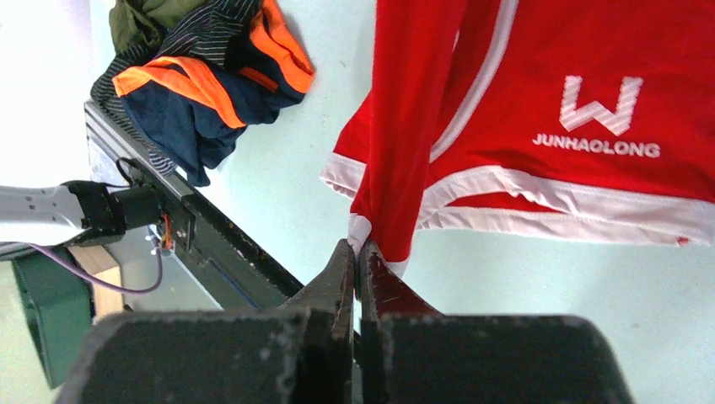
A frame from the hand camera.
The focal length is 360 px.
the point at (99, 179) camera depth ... 73.5 centimetres
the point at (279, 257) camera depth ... 43.3 centimetres
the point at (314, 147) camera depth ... 35.6 centimetres
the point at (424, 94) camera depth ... 12.8 centimetres
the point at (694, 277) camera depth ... 20.0 centimetres
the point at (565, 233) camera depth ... 23.6 centimetres
